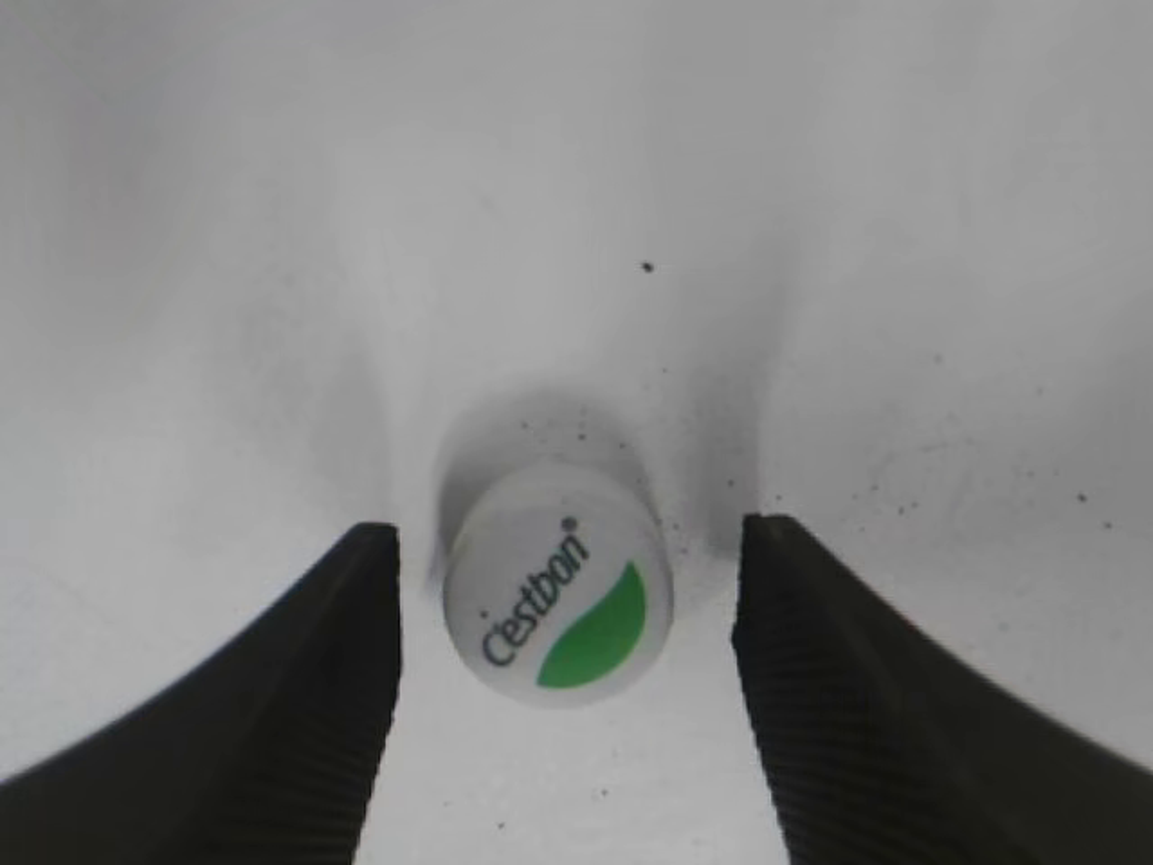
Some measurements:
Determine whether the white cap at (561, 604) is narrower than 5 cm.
yes
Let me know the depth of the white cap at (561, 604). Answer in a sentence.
It's roughly 11.2 cm from the lens.
